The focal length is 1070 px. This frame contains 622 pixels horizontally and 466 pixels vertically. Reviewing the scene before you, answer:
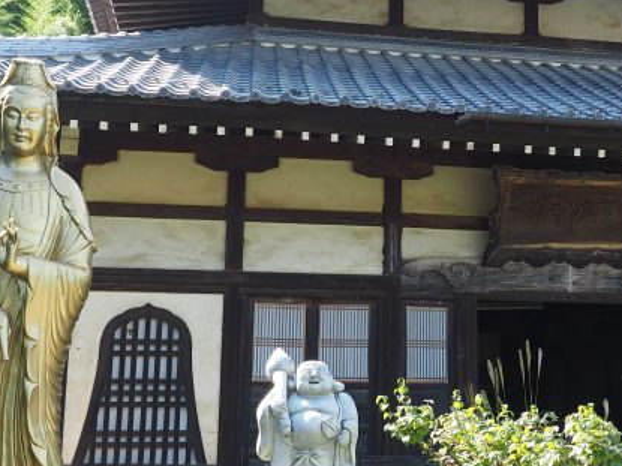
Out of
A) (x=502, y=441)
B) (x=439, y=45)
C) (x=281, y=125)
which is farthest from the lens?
(x=439, y=45)

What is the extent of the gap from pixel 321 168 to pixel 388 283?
4.41 feet

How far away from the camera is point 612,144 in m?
9.58

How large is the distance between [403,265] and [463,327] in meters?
0.86

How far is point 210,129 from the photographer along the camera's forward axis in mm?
9545

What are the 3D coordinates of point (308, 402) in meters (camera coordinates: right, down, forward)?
(-0.01, 0.99, 6.30)

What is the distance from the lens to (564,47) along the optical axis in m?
12.3

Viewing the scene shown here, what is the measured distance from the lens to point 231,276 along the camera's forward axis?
34.2 feet

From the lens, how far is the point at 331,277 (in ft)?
34.5

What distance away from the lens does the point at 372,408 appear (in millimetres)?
10300

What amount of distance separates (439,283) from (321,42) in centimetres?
326

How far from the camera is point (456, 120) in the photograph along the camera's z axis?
9448mm

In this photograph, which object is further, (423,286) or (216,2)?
(216,2)

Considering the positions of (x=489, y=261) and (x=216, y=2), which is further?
(x=216, y=2)

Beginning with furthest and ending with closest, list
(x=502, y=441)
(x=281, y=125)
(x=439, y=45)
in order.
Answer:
(x=439, y=45)
(x=281, y=125)
(x=502, y=441)

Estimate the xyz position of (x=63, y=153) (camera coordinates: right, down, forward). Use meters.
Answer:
(-2.22, -0.72, 10.26)

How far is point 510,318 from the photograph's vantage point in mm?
16845

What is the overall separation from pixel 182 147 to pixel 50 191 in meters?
3.96

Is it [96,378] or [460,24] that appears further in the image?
[460,24]

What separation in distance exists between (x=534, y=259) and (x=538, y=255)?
0.21 feet

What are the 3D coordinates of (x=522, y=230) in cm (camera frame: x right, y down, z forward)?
(213, -3, 1063)

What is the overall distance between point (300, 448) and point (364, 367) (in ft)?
14.0

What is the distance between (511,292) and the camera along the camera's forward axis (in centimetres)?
1062
